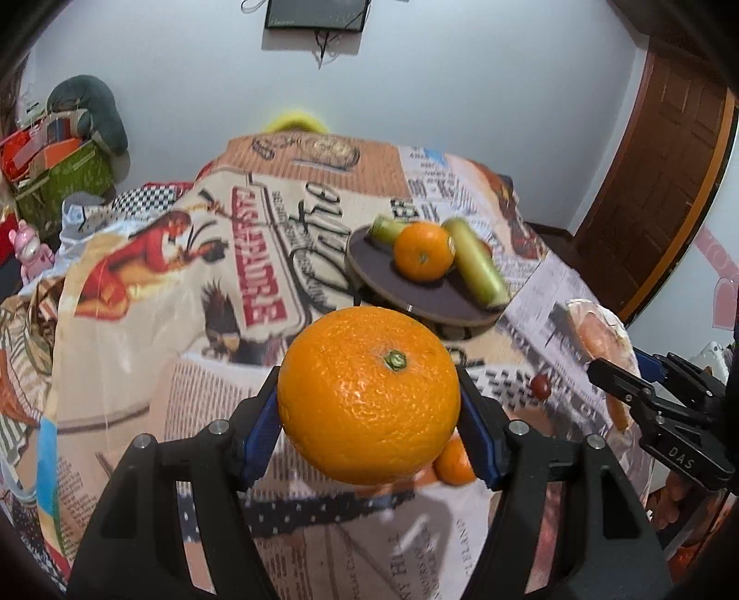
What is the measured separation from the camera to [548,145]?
131.8cm

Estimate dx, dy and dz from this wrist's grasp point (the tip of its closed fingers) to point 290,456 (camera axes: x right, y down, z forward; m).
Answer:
(-0.054, 0.072, 0.035)

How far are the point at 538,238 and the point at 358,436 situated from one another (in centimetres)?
56.0

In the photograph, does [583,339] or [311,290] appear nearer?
[583,339]

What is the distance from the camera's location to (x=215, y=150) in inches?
41.25

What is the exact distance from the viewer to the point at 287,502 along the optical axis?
0.141 meters

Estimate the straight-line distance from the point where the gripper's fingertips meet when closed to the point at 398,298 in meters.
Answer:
0.140

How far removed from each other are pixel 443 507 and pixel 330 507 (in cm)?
7.9

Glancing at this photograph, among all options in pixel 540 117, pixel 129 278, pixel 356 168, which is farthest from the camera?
pixel 540 117

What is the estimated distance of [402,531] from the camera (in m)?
0.140

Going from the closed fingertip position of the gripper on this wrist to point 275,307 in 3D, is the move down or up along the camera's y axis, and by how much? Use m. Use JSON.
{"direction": "up", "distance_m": 0.026}

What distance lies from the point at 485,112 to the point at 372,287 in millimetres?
1431

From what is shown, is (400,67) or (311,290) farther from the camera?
(400,67)

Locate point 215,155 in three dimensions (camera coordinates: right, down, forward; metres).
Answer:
(-0.725, -0.664, 1.067)

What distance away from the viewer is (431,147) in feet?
4.211

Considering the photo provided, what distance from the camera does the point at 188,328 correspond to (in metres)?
0.209

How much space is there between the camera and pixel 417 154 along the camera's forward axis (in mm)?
569

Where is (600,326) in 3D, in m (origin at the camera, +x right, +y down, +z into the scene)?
(0.156, 0.019, 0.146)

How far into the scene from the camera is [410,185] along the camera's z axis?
19.73 inches

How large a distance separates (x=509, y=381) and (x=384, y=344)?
21.8 centimetres

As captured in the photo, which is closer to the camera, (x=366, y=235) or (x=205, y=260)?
(x=205, y=260)

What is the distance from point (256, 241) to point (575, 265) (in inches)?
83.01

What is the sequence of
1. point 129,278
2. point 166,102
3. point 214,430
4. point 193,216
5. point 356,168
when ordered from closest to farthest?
1. point 214,430
2. point 129,278
3. point 193,216
4. point 356,168
5. point 166,102

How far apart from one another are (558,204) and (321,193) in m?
2.006

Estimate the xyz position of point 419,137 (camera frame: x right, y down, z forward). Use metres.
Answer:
(0.243, -0.790, 1.233)

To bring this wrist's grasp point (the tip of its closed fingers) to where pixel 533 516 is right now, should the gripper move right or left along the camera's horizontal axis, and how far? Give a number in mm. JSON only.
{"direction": "right", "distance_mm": 34}

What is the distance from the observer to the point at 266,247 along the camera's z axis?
0.301 m
